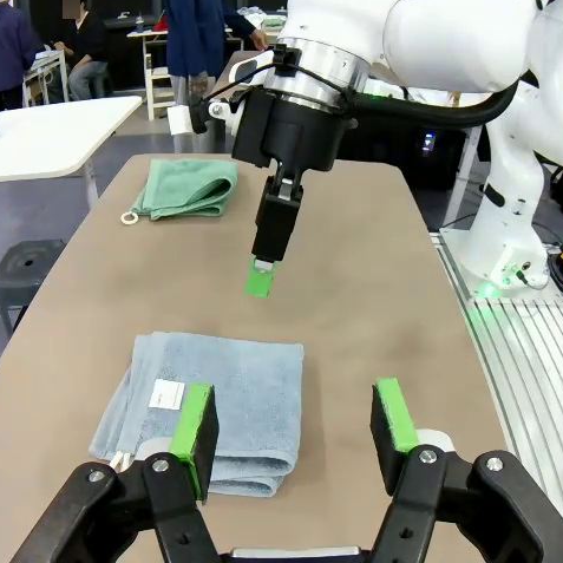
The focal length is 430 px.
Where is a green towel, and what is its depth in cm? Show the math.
Location: (183, 185)
Opposite edges: (143, 190), (233, 190)
Size in pixels = 233 - 143 = 90 px
Actual size ~ 16.3 cm
Depth = focal length * actual size / size in pixels = 430 * 16.3 / 90 = 77.9 cm
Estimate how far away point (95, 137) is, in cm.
101.6
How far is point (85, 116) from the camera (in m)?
1.153
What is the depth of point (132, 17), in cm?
358.9
